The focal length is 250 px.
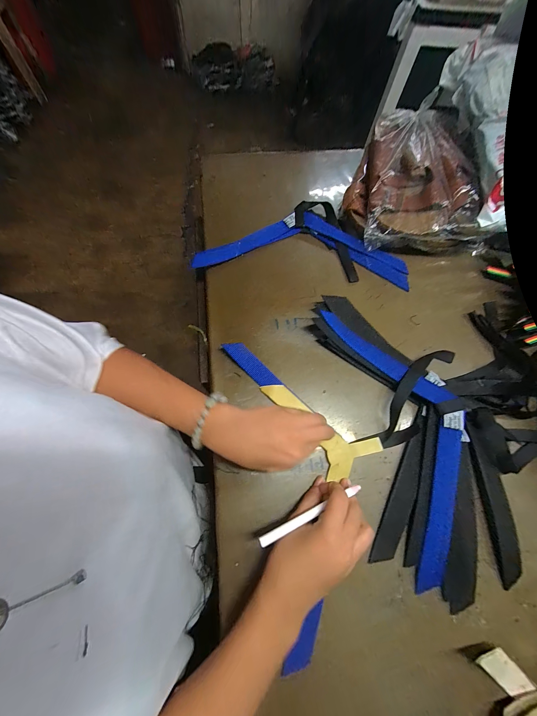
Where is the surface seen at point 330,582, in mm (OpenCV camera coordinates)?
(57, 207, 229)

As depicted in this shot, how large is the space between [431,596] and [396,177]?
59.2 cm

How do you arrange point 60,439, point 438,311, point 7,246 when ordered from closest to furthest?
1. point 60,439
2. point 7,246
3. point 438,311

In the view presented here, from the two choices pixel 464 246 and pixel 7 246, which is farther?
pixel 464 246

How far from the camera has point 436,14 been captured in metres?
0.79

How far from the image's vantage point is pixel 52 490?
0.485 ft

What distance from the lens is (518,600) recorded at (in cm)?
28.0

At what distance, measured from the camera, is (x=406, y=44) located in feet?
2.82

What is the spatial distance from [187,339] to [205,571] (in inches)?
14.43

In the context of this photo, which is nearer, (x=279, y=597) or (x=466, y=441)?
(x=279, y=597)

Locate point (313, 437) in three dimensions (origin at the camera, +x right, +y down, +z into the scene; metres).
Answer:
(0.050, 0.088, 0.275)

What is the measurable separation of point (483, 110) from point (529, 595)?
0.68 m

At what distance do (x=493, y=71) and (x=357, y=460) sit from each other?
641 millimetres

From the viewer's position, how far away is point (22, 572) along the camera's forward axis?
0.13 meters

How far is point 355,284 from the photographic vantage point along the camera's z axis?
1.381 feet

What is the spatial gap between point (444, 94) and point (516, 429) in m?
0.58

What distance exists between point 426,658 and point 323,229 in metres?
0.58

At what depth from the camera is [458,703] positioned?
0.25 metres

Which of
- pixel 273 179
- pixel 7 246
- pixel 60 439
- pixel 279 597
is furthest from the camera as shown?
pixel 273 179

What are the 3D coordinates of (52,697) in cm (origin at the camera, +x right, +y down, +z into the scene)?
(-10.8, 17.1, 12.4)

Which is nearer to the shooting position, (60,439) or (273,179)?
(60,439)

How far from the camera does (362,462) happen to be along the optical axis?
1.066ft

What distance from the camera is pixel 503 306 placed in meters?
0.42
